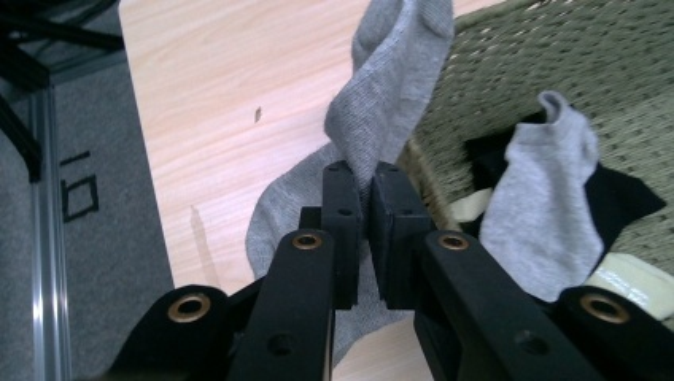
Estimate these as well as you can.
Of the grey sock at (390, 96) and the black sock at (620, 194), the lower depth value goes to the grey sock.
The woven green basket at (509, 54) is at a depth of 24.0 centimetres.
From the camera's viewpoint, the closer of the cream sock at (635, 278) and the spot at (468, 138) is the cream sock at (635, 278).
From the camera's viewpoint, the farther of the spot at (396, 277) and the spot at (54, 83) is the spot at (54, 83).
